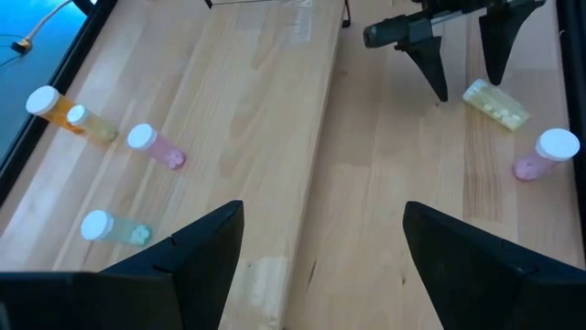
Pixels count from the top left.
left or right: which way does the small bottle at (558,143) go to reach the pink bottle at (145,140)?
left

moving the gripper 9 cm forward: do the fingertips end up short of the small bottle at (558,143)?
yes

